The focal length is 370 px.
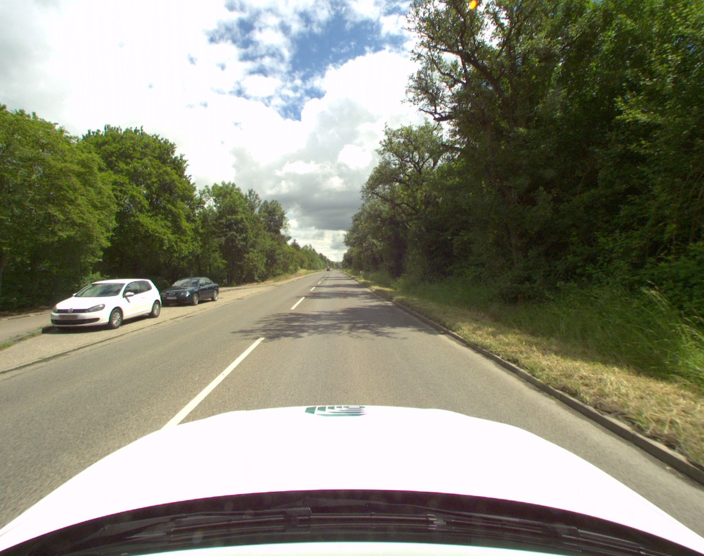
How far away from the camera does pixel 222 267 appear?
2021 inches

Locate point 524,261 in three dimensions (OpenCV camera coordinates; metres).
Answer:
(5.02, -0.50, 11.16)

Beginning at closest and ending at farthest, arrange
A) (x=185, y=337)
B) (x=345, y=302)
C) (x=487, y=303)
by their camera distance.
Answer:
(x=185, y=337) < (x=487, y=303) < (x=345, y=302)

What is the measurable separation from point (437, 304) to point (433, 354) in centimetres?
766

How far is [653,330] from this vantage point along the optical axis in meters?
5.92

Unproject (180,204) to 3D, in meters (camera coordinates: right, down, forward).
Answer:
(-16.08, -6.78, 33.19)

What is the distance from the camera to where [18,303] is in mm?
20708

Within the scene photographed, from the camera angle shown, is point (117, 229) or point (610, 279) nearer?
point (610, 279)

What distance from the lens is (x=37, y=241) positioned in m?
21.2

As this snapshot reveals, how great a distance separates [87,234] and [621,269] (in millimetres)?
25704

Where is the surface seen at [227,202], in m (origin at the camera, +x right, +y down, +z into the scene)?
(-14.42, -8.61, 41.28)

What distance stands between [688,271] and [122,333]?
1302 centimetres

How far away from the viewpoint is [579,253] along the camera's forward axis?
1027cm

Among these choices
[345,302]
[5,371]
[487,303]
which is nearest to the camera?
[5,371]

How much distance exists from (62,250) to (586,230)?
2939 cm

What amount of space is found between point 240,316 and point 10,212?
18.0m

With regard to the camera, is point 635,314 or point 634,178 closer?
point 635,314

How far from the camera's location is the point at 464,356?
642 centimetres

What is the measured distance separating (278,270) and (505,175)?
52553 millimetres

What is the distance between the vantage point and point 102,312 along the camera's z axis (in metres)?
10.4

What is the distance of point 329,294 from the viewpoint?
2213 cm

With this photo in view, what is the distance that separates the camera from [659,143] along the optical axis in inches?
294

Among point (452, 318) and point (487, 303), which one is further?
point (487, 303)
